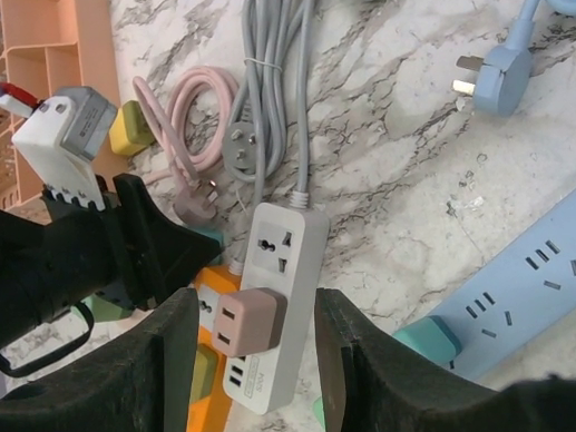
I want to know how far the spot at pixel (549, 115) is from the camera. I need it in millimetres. 273 millimetres
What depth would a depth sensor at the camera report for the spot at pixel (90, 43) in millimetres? 511 millimetres
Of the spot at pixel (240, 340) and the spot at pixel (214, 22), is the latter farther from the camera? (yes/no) yes
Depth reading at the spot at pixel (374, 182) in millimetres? 337 millimetres
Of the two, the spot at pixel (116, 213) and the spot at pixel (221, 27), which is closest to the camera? the spot at pixel (116, 213)
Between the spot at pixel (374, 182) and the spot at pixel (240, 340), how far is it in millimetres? 141 millimetres
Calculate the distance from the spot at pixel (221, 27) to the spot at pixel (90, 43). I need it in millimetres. 169 millimetres
